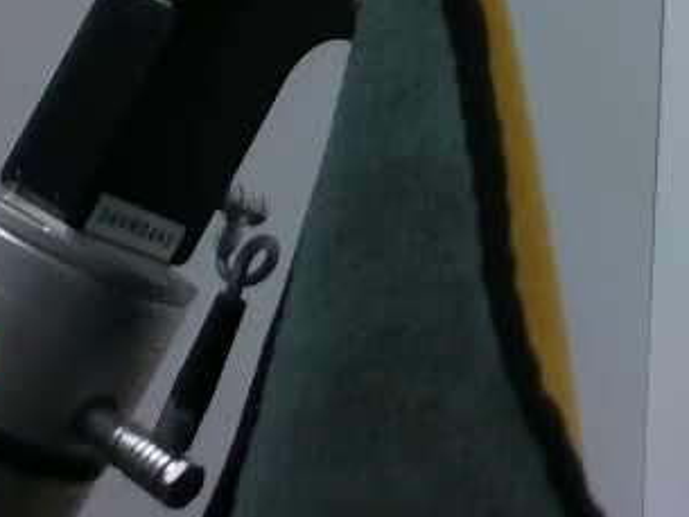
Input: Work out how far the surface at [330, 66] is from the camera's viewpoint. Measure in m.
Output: 0.882 m
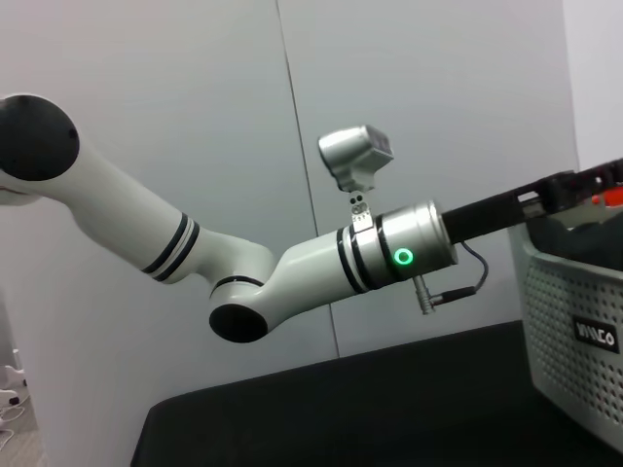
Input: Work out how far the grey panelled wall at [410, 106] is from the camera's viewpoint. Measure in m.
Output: 0.810 m
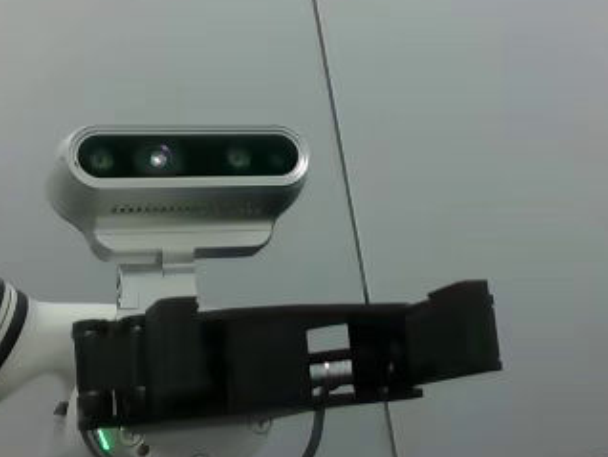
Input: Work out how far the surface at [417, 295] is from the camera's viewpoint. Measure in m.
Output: 0.809 m
